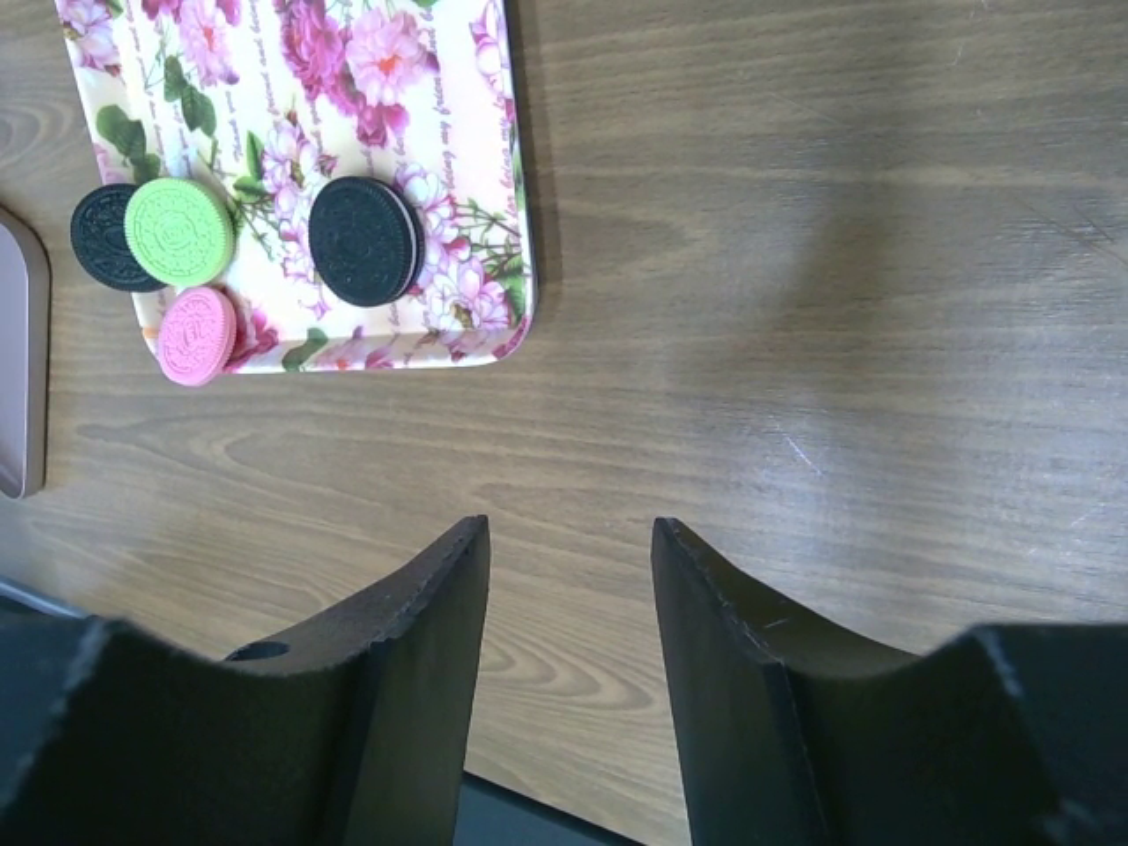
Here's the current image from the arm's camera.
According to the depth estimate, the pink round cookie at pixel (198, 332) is 0.298 m from the camera.
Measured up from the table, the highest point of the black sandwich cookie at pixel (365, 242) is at 0.017 m.
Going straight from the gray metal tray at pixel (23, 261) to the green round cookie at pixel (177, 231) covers 0.147 m.
